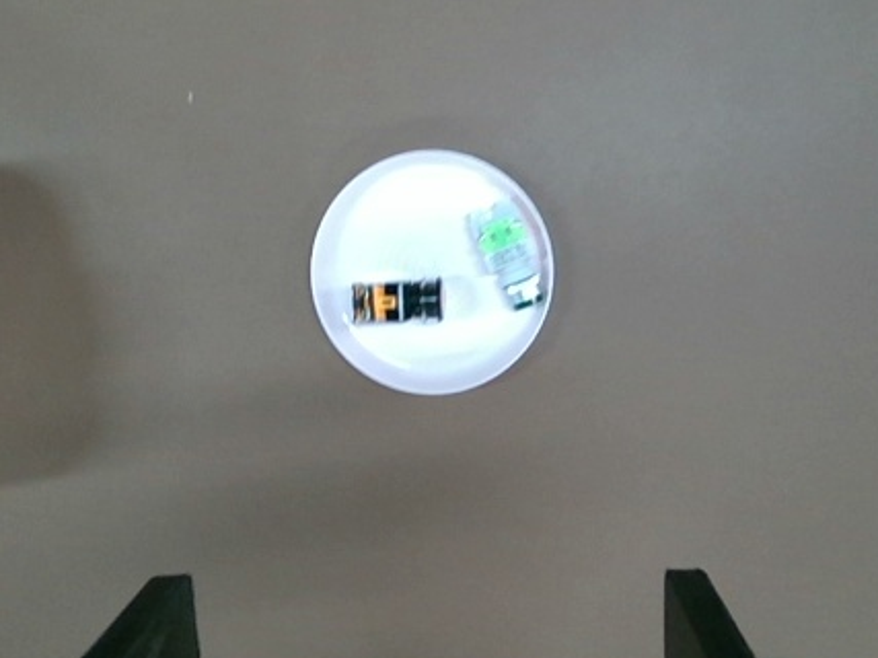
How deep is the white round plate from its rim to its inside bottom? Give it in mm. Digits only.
14
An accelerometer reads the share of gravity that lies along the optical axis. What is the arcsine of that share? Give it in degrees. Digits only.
82
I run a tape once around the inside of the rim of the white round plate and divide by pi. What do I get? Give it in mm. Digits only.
173
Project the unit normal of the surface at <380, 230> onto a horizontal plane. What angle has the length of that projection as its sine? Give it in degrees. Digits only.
3
